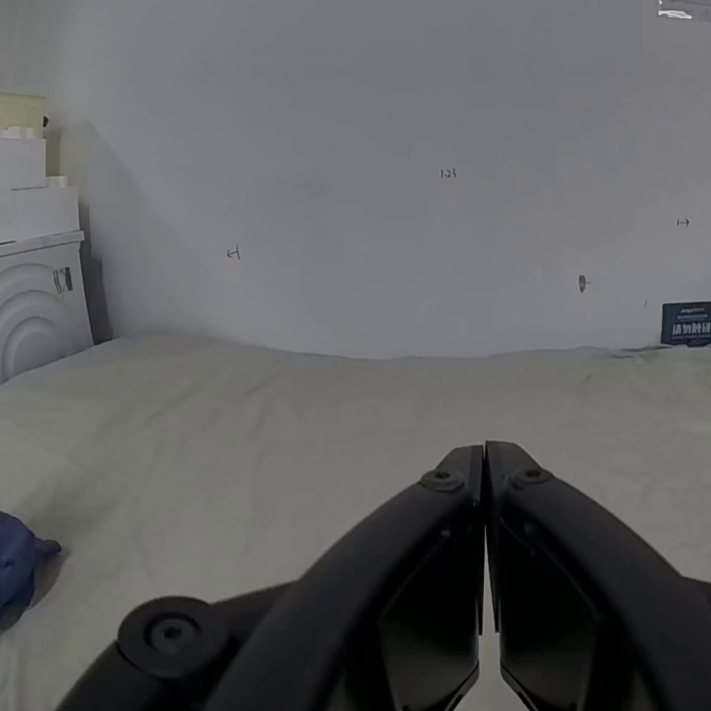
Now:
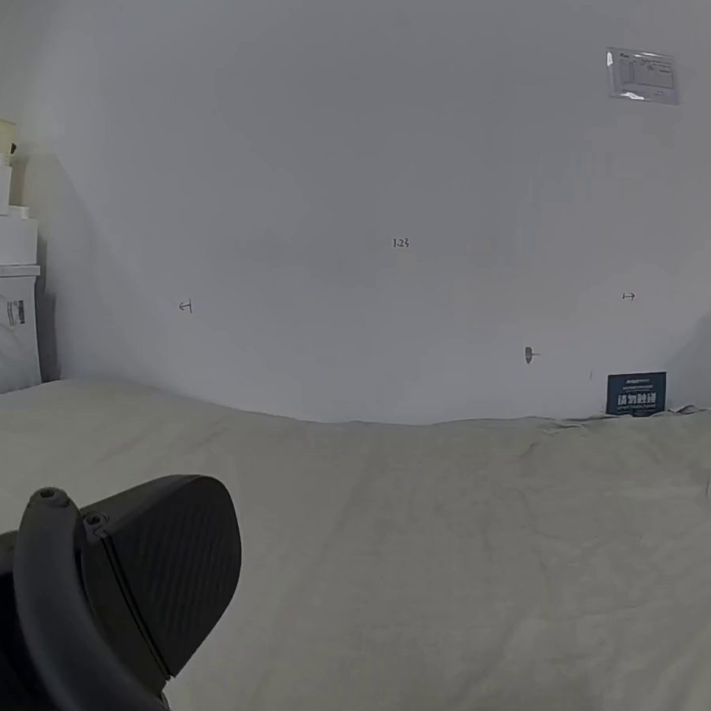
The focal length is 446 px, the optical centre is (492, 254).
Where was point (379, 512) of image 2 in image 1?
[437, 449]
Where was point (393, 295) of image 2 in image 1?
[442, 228]
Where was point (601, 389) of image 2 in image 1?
[655, 318]
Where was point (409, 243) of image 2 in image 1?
[457, 174]
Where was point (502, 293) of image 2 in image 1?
[554, 221]
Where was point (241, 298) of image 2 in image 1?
[289, 241]
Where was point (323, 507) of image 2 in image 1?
[380, 446]
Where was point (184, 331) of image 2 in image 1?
[233, 279]
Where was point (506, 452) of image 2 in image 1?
[562, 383]
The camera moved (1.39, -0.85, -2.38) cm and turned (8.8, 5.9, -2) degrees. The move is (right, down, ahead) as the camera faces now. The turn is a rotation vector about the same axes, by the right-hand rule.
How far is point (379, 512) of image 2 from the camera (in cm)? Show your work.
In image 1: (437, 449)
Lens distortion: too large to triangulate
Depth ≈ 62.5 cm
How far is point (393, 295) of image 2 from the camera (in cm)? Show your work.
In image 1: (442, 228)
Lens distortion: small
With the camera's turn undone = (442, 228) rotated by (-8.8, -5.9, 2) degrees = (394, 294)
Parallax in x = 394 − 393 = 1 px, too small to triangulate
Depth ≈ 113.1 cm
